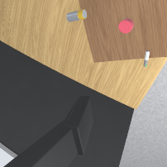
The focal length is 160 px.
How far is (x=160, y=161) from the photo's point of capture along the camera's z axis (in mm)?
1698

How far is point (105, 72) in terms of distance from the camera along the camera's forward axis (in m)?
0.484

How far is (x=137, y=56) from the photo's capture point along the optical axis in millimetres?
414

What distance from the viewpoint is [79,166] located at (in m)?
0.402

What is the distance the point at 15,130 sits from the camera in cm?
44.1

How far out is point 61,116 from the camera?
52.0 centimetres

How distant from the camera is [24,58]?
2.291ft

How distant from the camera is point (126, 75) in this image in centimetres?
45.9

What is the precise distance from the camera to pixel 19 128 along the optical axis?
449 millimetres
